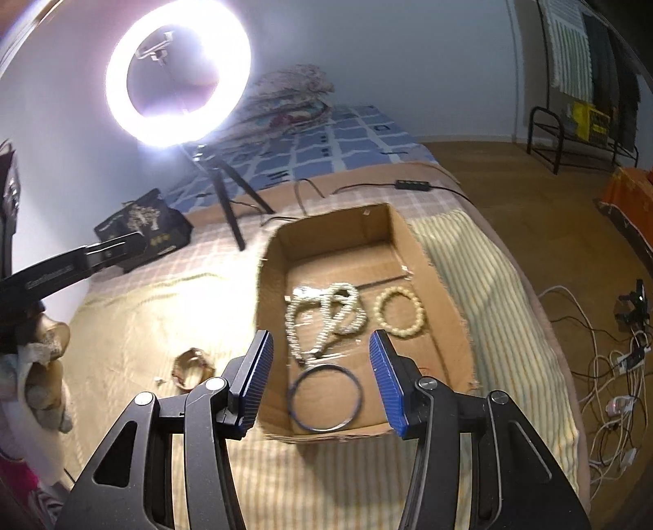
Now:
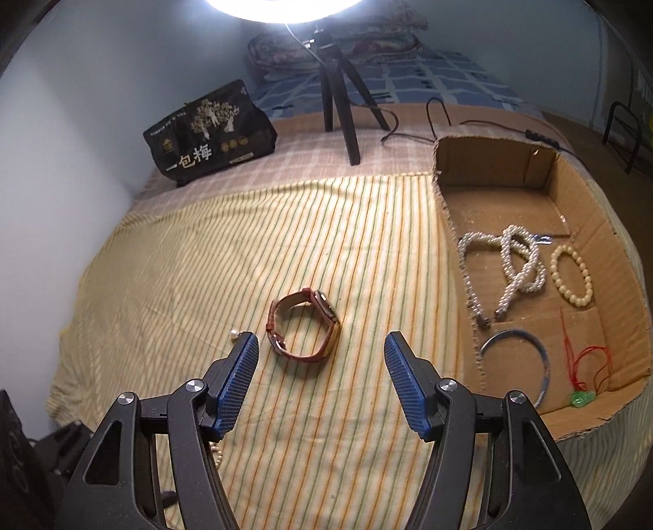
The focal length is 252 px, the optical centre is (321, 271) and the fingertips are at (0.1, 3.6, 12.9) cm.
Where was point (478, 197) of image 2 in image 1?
[320, 263]
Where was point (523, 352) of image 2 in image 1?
[336, 380]
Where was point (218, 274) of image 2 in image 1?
[150, 341]
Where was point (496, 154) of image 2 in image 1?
[330, 225]
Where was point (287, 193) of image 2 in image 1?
[191, 281]
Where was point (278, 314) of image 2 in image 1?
[179, 365]
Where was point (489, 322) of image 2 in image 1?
[303, 361]
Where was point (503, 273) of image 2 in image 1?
[323, 322]
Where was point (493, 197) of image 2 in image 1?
[333, 260]
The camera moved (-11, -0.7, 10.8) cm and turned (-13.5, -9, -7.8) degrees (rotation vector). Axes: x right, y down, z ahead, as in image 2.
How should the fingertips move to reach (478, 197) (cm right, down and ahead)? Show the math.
Same point in image 1: (320, 263)
Lens distortion: too large to triangulate
Estimated depth ≈ 22.2 cm
Right of the camera ≈ 16.8 cm
Down from the camera ≈ -7.9 cm
From the fingertips = (right, down, depth) - fingertips = (16.8, -7.9, 22.2) - (0.1, 3.6, 12.9) = (16.7, -11.5, 9.3) cm
Between the fingers? no
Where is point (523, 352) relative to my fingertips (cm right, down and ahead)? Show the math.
Same point in image 1: (336, 380)
Lens distortion: too large to triangulate
Estimated depth ≈ 13.5 cm
Right of the camera ≈ 15.1 cm
Down from the camera ≈ 6.0 cm
From the fingertips = (right, down, depth) - fingertips = (15.1, 6.0, 13.5) - (0.1, 3.6, 12.9) = (15.0, 2.4, 0.6) cm
Between the fingers? no
